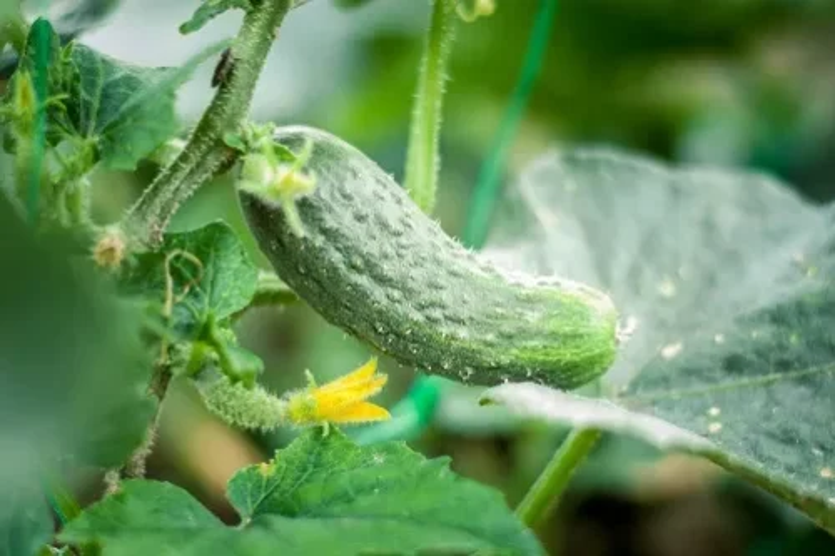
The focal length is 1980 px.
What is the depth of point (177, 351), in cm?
49.4
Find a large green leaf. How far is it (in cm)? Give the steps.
Pixel: (316, 510)
Edges: (65, 530), (506, 506)
Apparent size = √((506 - 65)² + (530 - 506)²) = 442 px
Real size ≈ 10.3 cm
Depth = focal length · real size / apparent size = 1980 · 10.3 / 442 = 46.1 cm
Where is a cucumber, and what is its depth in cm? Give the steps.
Pixel: (423, 281)
Edges: (239, 191), (603, 371)
Apparent size = √((603 - 239)² + (371 - 191)²) = 406 px
Real size ≈ 11.0 cm
Depth = focal length · real size / apparent size = 1980 · 11.0 / 406 = 53.6 cm
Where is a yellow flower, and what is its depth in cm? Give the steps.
Pixel: (339, 399)
Edges: (286, 414), (384, 383)
Apparent size = √((384 - 286)² + (414 - 383)²) = 103 px
Real size ≈ 2.7 cm
Depth = focal length · real size / apparent size = 1980 · 2.7 / 103 = 51.9 cm
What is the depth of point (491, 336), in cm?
54.6
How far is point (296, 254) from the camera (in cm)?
52.1
